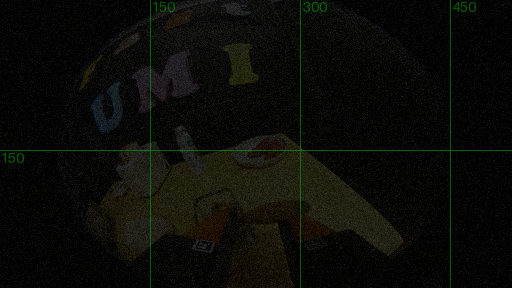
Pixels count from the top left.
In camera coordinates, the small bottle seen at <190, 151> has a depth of 43 centimetres.
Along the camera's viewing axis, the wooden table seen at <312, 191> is 29 centimetres out.
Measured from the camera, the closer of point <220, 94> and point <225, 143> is point <220, 94>.
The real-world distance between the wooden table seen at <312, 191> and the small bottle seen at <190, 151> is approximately 40 centimetres.
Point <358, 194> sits 23 centimetres from the camera.
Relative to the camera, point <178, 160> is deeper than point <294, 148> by 16 centimetres.
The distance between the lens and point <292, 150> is 50 centimetres.
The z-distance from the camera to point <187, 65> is 52 centimetres.
